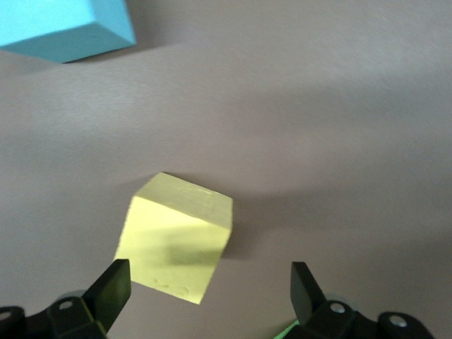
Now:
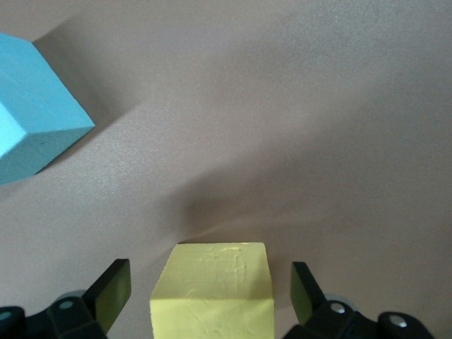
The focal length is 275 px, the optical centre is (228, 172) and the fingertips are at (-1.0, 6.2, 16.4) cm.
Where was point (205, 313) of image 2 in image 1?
[174, 222]
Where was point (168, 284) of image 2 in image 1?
[150, 192]
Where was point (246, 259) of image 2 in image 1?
[215, 202]
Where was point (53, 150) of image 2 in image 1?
[94, 47]
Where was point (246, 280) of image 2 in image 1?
[213, 213]
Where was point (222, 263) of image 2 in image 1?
[196, 197]
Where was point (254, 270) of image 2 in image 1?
[220, 210]
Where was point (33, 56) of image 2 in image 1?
out of view
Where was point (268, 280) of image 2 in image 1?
[229, 220]
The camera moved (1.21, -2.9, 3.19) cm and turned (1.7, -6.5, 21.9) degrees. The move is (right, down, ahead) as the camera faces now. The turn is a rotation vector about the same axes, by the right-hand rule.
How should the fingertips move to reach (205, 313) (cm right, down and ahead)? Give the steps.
Match in image 1: (174, 222)
Lens distortion: small
With the camera's turn undone = (174, 222) rotated by (-1.7, 6.5, -21.9) degrees = (229, 240)
Disparity in y = 240 − 313 = -73 px
Pixels from centre = 240 − 172 = 68 px
Depth = (focal length × move down − pixels from centre × move ahead) / disparity = (275 × (-2.9) − 68 × 3.19) / (-73) = (-797.5 − 216.92) / (-73) = -1014.42 / (-73) = 13.9 cm
Right of the camera = (x − centre x) × depth / focal length = (205 − 228) × 13.9 / 275 = -1.2 cm
Down from the camera = (y − centre y) × depth / focal length = (313 − 172) × 13.9 / 275 = 7.1 cm
From the fingertips = (right, down, depth) − fingertips = (-1.2, 7.1, 13.9) − (-1.0, 6.2, 16.4) = (-0.2, 0.9, -2.5) cm
If I closed now, would that point be between the fingertips? maybe
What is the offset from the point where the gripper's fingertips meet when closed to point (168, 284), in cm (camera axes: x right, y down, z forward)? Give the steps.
Match in image 1: (150, 192)
Lens distortion: small
With the camera's turn undone = (150, 192) rotated by (-1.7, 6.5, -21.9) degrees = (196, 221)
Disparity in y = 221 − 284 = -63 px
Pixels from centre = 221 − 172 = 49 px
Depth = (focal length × move down − pixels from centre × move ahead) / disparity = (275 × (-2.9) − 49 × 3.19) / (-63) = (-797.5 − 156.31) / (-63) = -953.81 / (-63) = 15.1 cm
Right of the camera = (x − centre x) × depth / focal length = (168 − 228) × 15.1 / 275 = -3.3 cm
Down from the camera = (y − centre y) × depth / focal length = (284 − 172) × 15.1 / 275 = 6.1 cm
From the fingertips = (right, down, depth) − fingertips = (-3.3, 6.1, 15.1) − (-1.0, 6.2, 16.4) = (-2.3, -0.1, -1.3) cm
If I closed now, would that point be between the fingertips? maybe
